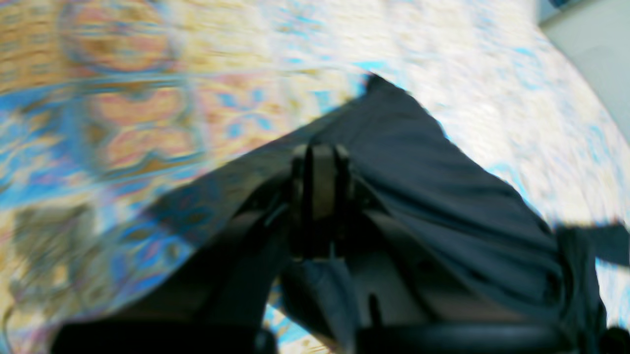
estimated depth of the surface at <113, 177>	22 cm
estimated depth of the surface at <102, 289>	20 cm
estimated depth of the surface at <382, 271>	7 cm
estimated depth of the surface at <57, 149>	20 cm
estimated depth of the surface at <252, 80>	28 cm
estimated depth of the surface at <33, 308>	18 cm
